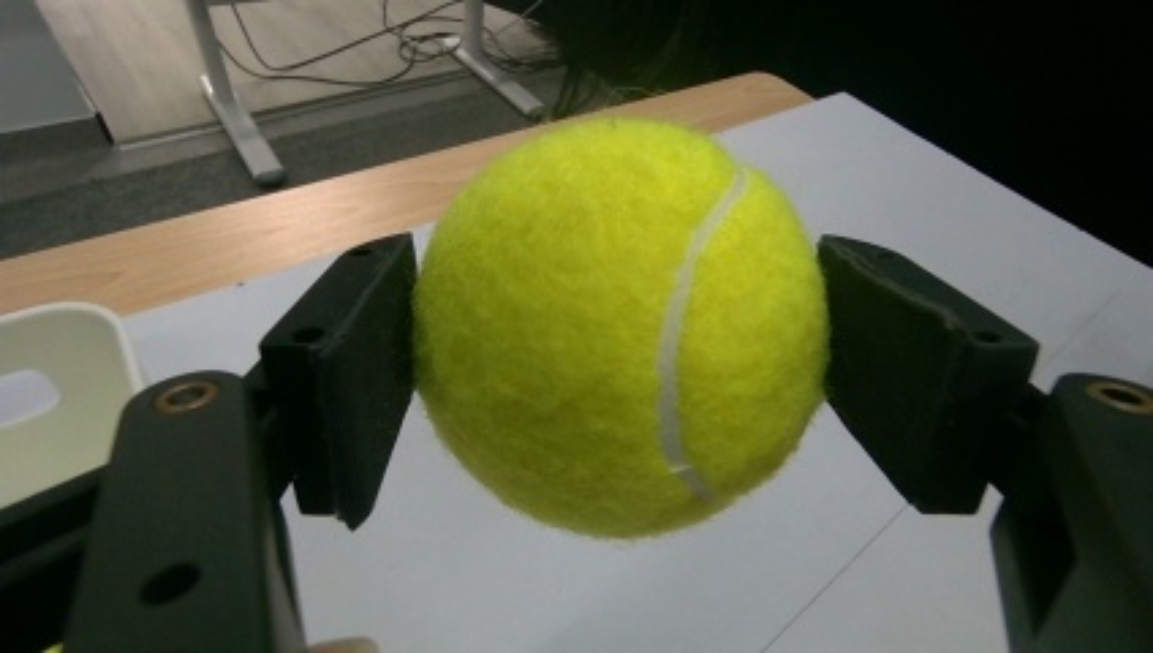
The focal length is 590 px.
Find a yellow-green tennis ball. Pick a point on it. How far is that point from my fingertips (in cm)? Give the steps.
Where the fingertips would meet: at (602, 301), depth ≈ 10.8 cm
Yellow-green tennis ball: at (621, 319), depth ≈ 7.9 cm
Ahead = object depth − fingertip depth = 7.9 − 10.8 = -2.9 cm
Right of the fingertips ≈ 0.1 cm
Down from the fingertips ≈ 0.4 cm
Total distance = √(ahead² + right² + down²) = √((-2.9)² + 0.1² + 0.4²) = 2.9 cm
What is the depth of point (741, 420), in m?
0.085
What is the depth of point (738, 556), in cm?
26.2
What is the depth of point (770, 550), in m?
0.266
